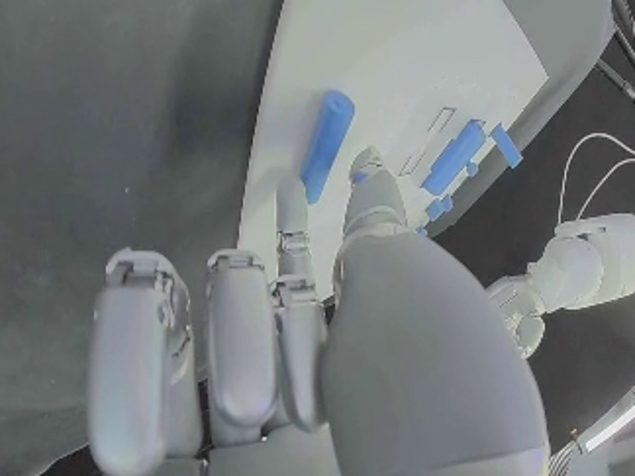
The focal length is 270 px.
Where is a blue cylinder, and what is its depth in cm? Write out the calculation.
Position in the image: (330, 145)
Opposite edges: (305, 188), (343, 95)
Apparent size = sqrt((343 - 305)^2 + (188 - 95)^2) = 100 px
True size ≈ 4.0 cm
Distance = focal length * true size / apparent size = 270 * 4.0 / 100 = 10.8 cm
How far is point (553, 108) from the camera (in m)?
0.483
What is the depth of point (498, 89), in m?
0.202
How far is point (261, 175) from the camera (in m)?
0.119
